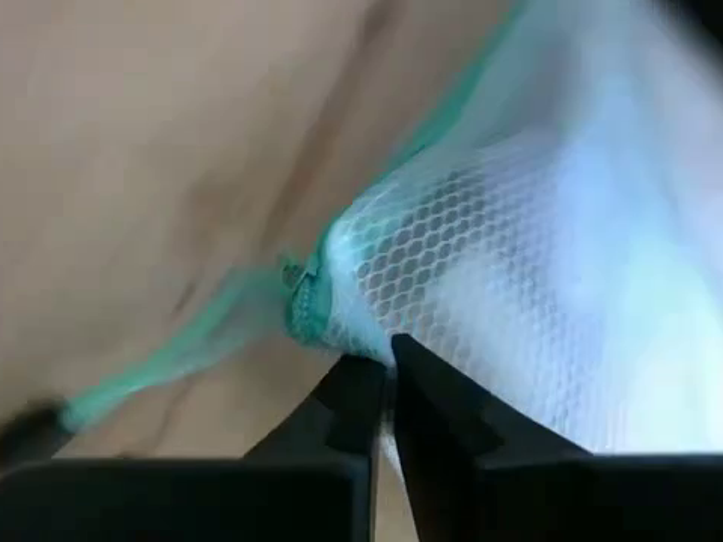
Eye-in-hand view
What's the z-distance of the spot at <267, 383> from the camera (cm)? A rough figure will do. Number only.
12
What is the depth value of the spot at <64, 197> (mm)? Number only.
113
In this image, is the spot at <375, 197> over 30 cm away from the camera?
Nope.
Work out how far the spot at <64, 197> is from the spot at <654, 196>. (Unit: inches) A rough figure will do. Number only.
8
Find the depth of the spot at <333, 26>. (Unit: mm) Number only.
167
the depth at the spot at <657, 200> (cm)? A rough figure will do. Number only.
20
